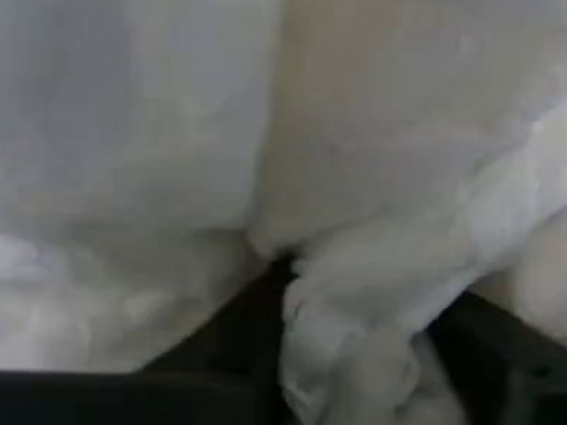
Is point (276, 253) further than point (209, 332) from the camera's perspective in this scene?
Yes

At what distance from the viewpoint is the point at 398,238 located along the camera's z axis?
0.264 feet

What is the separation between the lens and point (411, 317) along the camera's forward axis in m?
0.079

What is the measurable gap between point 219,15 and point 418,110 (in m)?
0.038

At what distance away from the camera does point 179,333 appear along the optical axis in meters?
0.096

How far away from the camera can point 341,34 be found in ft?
0.262

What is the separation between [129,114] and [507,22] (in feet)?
0.218

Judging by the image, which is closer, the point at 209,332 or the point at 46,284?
the point at 209,332

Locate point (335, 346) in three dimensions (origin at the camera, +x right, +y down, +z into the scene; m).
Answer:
(0.008, 0.022, 0.077)

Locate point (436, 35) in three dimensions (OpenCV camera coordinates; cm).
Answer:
(2.5, -2.9, 7.6)

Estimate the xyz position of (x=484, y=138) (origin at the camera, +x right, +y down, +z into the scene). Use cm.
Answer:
(3.4, -1.2, 7.8)

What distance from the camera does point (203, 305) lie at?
3.79 inches

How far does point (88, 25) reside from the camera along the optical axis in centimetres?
8.3

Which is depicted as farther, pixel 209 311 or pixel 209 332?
pixel 209 311

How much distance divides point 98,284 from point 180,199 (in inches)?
1.01

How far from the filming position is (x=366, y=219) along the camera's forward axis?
85mm

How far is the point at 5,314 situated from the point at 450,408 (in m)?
0.087

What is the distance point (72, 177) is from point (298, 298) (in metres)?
0.049

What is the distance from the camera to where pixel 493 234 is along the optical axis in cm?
8.0

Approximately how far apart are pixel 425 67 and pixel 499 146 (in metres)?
0.018

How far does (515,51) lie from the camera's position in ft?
0.244
